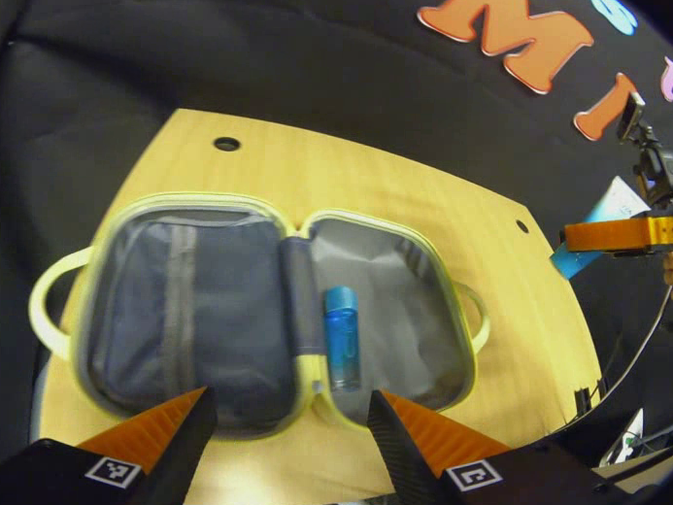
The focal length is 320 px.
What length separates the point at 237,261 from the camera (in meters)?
0.357

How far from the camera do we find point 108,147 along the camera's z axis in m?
0.543

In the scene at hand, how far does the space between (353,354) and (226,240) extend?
22.3 centimetres

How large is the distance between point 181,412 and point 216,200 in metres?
0.321

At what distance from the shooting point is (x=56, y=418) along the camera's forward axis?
0.547ft

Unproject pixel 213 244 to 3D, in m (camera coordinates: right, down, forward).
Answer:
(-0.152, -0.013, 0.362)

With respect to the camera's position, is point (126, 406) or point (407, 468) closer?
point (407, 468)

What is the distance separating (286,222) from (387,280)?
0.622 ft

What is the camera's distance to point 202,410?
0.382 feet

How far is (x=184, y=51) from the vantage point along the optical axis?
413 mm

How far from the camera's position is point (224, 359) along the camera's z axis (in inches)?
10.95

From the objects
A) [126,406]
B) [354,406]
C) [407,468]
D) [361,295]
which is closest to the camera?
[407,468]

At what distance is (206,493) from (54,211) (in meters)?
0.828

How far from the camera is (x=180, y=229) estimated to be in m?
0.354

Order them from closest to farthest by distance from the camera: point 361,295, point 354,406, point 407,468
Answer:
1. point 407,468
2. point 354,406
3. point 361,295

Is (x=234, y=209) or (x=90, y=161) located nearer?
(x=234, y=209)

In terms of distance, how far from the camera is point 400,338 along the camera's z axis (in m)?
0.407

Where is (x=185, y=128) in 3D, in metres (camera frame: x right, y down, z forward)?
(-0.309, -0.307, 0.558)

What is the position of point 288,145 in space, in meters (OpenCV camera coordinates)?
(-0.098, -0.268, 0.638)

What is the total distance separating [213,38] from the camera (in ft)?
1.273

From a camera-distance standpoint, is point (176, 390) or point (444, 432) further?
point (176, 390)

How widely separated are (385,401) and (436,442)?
4.2 cm

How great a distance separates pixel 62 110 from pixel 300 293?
67.6 cm
